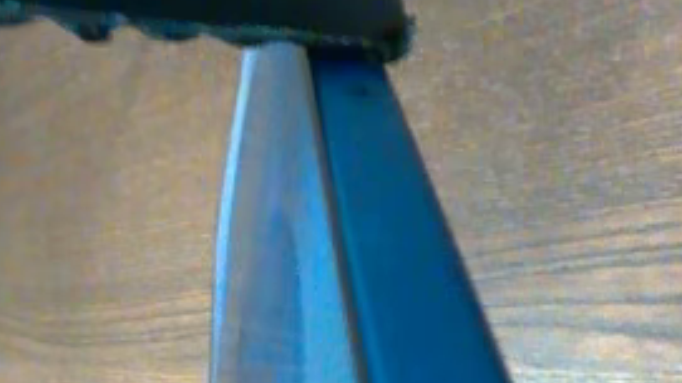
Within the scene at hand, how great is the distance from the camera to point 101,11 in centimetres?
6.2

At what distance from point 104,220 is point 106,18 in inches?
15.65

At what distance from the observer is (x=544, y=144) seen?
242 millimetres

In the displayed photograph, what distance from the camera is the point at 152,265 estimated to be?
16.14 inches

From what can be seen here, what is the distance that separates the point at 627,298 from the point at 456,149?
0.073 meters

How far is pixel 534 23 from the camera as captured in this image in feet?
0.798

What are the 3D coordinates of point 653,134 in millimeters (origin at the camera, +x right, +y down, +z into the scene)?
(84, -15, 217)

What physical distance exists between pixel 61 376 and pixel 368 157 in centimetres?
46.7

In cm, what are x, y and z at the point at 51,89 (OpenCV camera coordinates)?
(-17.4, -6.1, 49.3)

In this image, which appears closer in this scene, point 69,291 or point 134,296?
point 134,296

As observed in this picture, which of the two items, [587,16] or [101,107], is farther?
[101,107]

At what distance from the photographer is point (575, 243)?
0.235 m

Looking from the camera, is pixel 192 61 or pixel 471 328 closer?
pixel 471 328

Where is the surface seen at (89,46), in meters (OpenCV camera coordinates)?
(-0.140, -0.080, 0.456)

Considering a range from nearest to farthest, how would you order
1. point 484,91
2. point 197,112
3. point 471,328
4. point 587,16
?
point 471,328, point 587,16, point 484,91, point 197,112

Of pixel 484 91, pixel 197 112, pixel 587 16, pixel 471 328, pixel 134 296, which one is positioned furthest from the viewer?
pixel 134 296

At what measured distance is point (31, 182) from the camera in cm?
51.5

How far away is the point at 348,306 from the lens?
6.4cm

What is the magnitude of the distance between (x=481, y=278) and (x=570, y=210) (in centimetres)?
3.9

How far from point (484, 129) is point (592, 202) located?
4.4 cm

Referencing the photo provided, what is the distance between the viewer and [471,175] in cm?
26.2

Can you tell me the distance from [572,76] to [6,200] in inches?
16.84

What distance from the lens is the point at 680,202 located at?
0.212 meters
